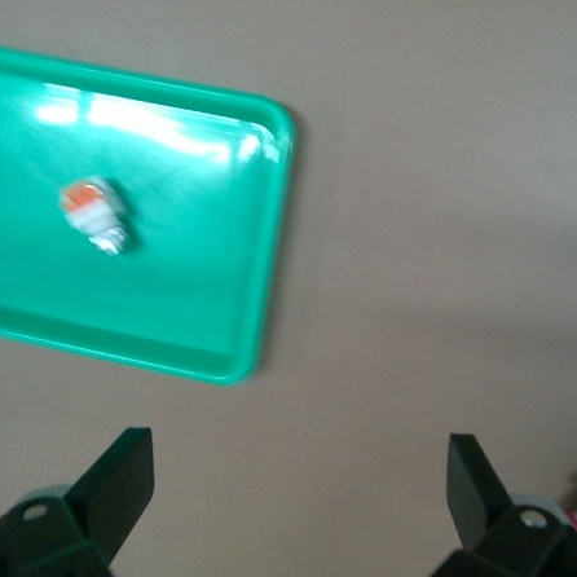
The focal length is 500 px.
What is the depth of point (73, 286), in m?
0.470
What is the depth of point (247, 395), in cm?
48.0
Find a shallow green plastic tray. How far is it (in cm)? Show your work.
Pixel: (13, 124)
Edge pixels: (57, 347), (110, 70)
Size in pixels = sqrt((110 - 57)**2 + (347 - 70)**2) = 282 px
Actual size ~ 24.9 cm
Distance from the camera = focal length * actual size / size in pixels = 500 * 24.9 / 282 = 44.1 cm
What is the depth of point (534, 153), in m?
0.419
